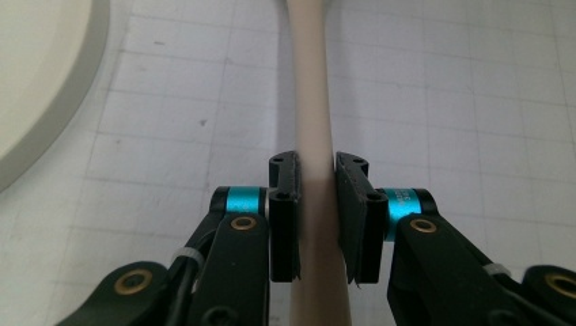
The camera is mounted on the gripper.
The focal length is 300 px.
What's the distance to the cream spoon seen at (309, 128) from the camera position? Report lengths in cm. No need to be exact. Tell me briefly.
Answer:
About 10 centimetres.
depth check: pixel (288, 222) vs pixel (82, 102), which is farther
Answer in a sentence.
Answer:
Pixel (82, 102), it's more distant.
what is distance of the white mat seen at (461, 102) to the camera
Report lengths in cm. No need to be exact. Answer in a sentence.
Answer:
It's about 14 centimetres away.
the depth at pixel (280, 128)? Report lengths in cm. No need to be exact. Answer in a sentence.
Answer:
It's 13 centimetres away.
